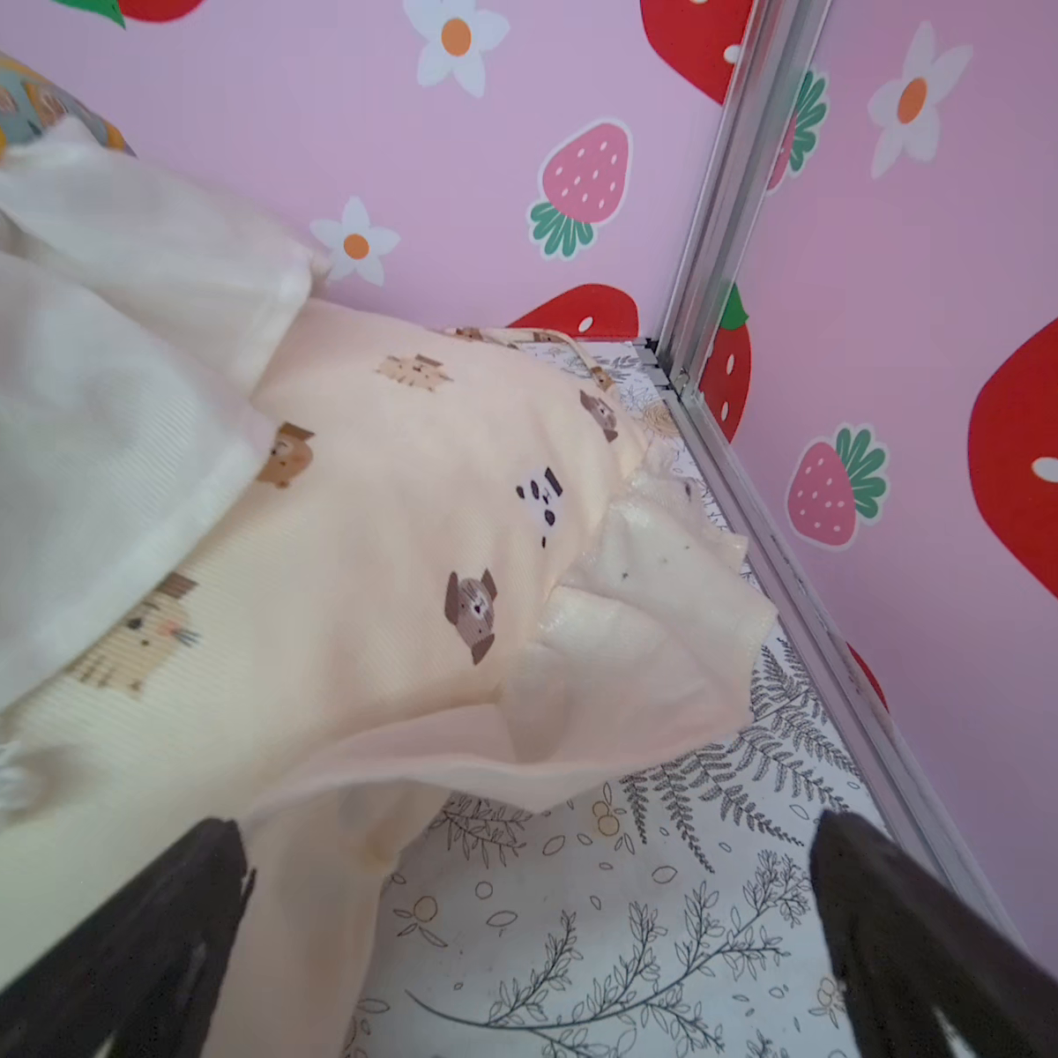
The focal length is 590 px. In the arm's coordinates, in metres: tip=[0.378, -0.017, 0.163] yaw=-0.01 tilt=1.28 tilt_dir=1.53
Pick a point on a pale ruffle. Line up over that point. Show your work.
Pale ruffle: pixel (10, 438)
Going straight down, the gripper lands at: (478, 1036)
Gap right in the image ≈ -0.116 m
Gap up in the image ≈ 0.071 m
Image right, in the arm's axes = (cos(yaw), sin(yaw)) = (cos(-0.01), sin(-0.01)) = (1.000, -0.010)
Image up, in the arm's axes = (-sin(yaw), cos(yaw)) = (0.010, 1.000)
Move = gap right * image right + gap up * image up = -0.116 * (1.000, -0.010) + 0.071 * (0.010, 1.000) = (-0.115, 0.072) m
Goal = tip + move = (0.378, -0.017) + (-0.115, 0.072) = (0.263, 0.055) m
Distance to move = sqrt((-0.115)^2 + 0.072^2) = 0.136 m
Lined up to begin with (within 0.02 m)? 0.136 >= 0.02, so no
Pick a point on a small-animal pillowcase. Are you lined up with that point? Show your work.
Small-animal pillowcase: pixel (422, 513)
Going straight down, the gripper lands at: (478, 1036)
Gap right in the image ≈ -0.032 m
Gap up in the image ≈ 0.109 m
Image right, in the arm's axes = (cos(yaw), sin(yaw)) = (cos(-0.01), sin(-0.01)) = (1.000, -0.010)
Image up, in the arm's axes = (-sin(yaw), cos(yaw)) = (0.010, 1.000)
Move = gap right * image right + gap up * image up = -0.032 * (1.000, -0.010) + 0.109 * (0.010, 1.000) = (-0.031, 0.109) m
Goal = tip + move = (0.378, -0.017) + (-0.031, 0.109) = (0.347, 0.092) m
Distance to move = sqrt((-0.031)^2 + 0.109^2) = 0.113 m
Lined up (within 0.02 m)? 0.113 >= 0.02, so no
